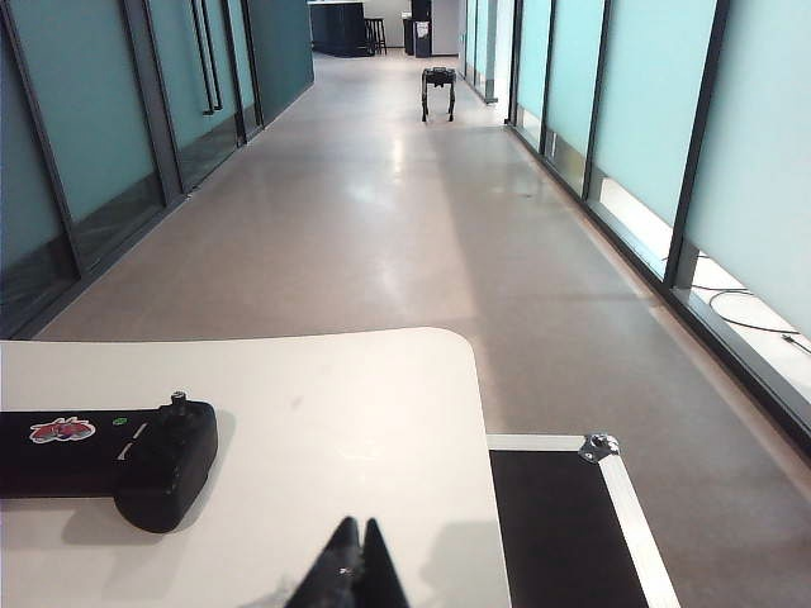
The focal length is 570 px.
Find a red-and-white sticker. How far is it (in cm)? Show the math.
Pixel: (66, 430)
Opposite edges: (33, 431), (93, 427)
Span in the image = √((93 − 33)² + (431 − 427)²) = 60 px
Actual span ≈ 4.3 cm
Depth = focal length × actual span ÷ span in the image = 570 × 4.3 ÷ 60 = 40.9 cm
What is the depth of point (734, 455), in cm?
143.5
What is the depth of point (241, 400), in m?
0.501
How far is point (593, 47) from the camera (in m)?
2.929
